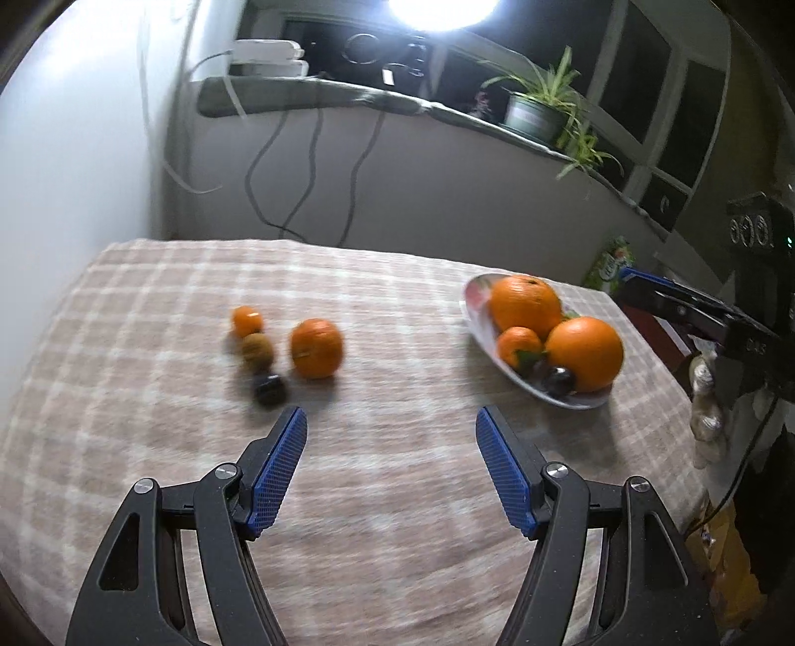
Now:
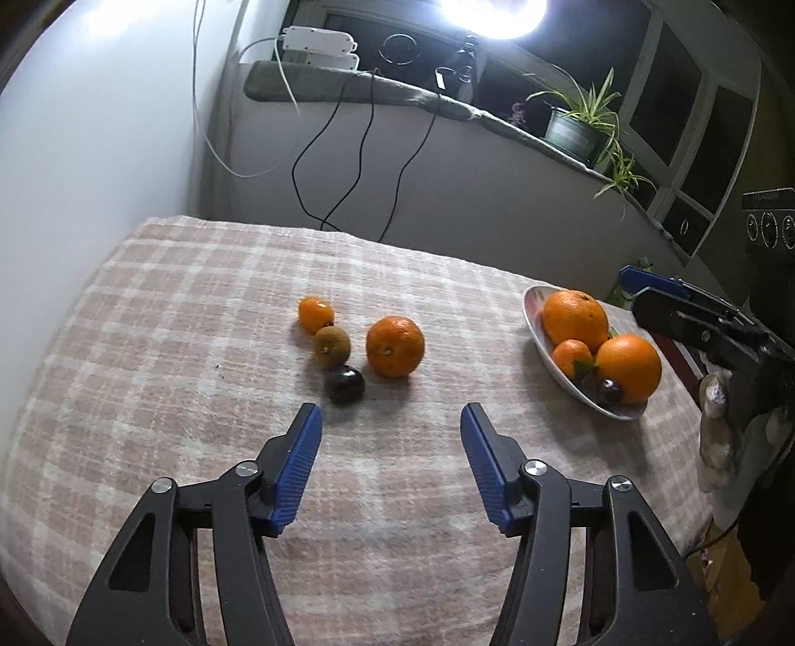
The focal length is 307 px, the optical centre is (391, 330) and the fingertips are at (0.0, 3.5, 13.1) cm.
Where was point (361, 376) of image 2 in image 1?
[283, 379]
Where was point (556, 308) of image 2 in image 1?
[501, 296]
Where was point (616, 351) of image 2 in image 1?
[568, 335]
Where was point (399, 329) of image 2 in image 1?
[316, 331]
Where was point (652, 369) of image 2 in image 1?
[609, 353]
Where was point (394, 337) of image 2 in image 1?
[310, 339]
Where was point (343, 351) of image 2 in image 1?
[265, 356]
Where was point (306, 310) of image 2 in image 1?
[238, 319]
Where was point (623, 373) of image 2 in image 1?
[576, 359]
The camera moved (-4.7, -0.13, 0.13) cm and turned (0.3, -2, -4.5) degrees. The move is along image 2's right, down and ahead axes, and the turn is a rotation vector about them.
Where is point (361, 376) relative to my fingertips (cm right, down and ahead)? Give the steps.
In image 1: (283, 379)
Lens distortion: too large to triangulate
Estimated depth ≈ 18.5 cm
Right of the camera = (x - centre x) * depth / focal length = (361 - 391) * 18.5 / 307 = -1.8 cm
Down from the camera = (y - centre y) * depth / focal length = (376 - 330) * 18.5 / 307 = 2.8 cm
Offset = (right, down, depth) - fingertips = (-1.8, 2.8, 18.5) - (0.0, 3.5, 13.1) = (-1.8, -0.7, 5.4) cm
Between the fingers? no
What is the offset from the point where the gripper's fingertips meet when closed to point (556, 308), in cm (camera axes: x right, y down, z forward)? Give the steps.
In image 1: (501, 296)
Lens distortion: too large to triangulate
Estimated depth ≈ 26.2 cm
Right of the camera ≈ 15.8 cm
Down from the camera ≈ -2.1 cm
Offset = (right, down, depth) - fingertips = (15.8, -2.1, 26.2) - (0.0, 3.5, 13.1) = (15.8, -5.6, 13.1) cm
Between the fingers? no
